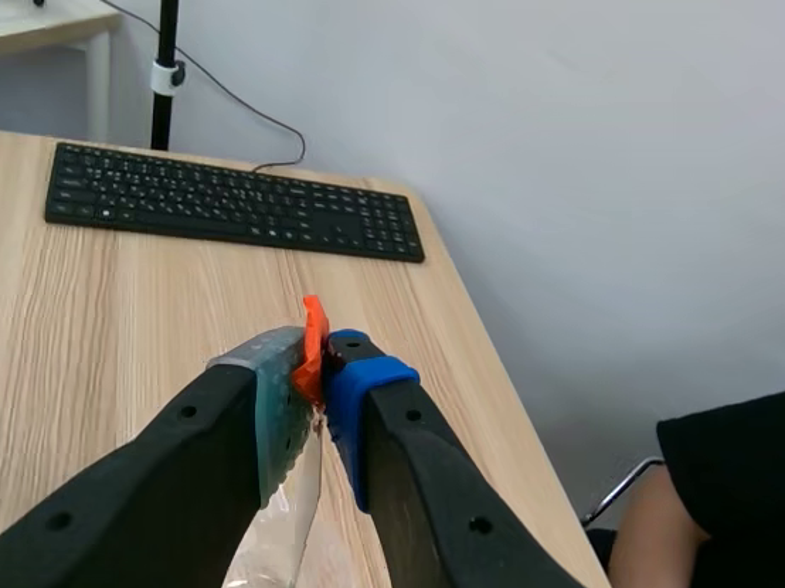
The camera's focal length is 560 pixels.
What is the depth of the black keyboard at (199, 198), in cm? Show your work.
True span ≈ 40.9 cm
Edge pixels: (50, 182), (413, 222)
Apparent span = sqrt((413 - 50)^2 + (222 - 182)^2) = 365 px
Depth = focal length * true span / apparent span = 560 * 40.9 / 365 = 62.8 cm
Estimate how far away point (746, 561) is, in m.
0.551
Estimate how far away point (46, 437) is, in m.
0.406
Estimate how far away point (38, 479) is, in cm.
38.5
